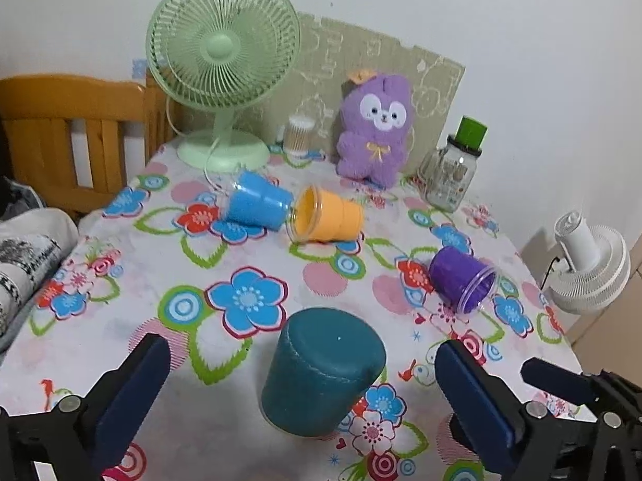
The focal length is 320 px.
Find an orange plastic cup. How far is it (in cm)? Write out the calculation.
Location: (322, 216)
Endpoints: (317, 241), (337, 195)
Apparent size = √((337 - 317)² + (241 - 195)²) = 50 px
Real size ≈ 6.3 cm
Distance = focal length · real size / apparent size = 320 · 6.3 / 50 = 40.3 cm
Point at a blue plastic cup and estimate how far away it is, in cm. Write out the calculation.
Location: (258, 202)
Endpoints: (230, 192), (288, 213)
Apparent size = √((288 - 230)² + (213 - 192)²) = 62 px
Real size ≈ 7.6 cm
Distance = focal length · real size / apparent size = 320 · 7.6 / 62 = 39.2 cm
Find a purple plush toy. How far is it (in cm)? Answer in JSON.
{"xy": [376, 112], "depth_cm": 54.5}
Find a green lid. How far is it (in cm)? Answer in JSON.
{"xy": [472, 131], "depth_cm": 49.7}
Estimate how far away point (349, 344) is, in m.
0.176
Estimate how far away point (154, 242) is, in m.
0.360
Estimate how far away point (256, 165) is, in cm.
56.0
